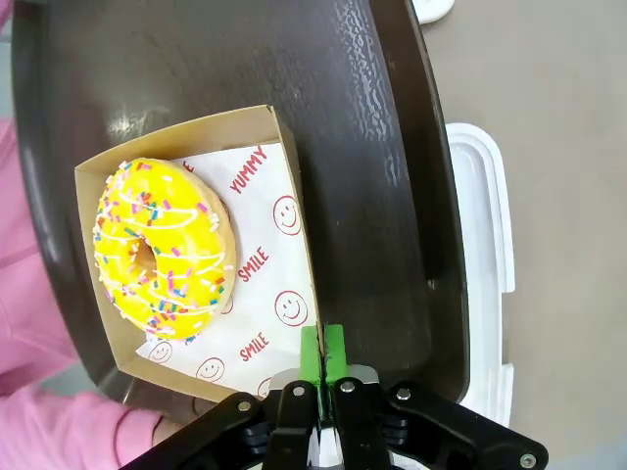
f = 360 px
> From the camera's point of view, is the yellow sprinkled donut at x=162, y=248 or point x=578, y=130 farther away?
point x=578, y=130
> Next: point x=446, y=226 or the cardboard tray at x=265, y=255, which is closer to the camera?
point x=446, y=226
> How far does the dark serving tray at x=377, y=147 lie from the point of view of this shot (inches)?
6.2 inches
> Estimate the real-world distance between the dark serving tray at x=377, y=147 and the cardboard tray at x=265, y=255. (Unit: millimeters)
73 millimeters
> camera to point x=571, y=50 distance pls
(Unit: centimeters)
27.2 centimeters
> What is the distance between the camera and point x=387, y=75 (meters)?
0.147 meters
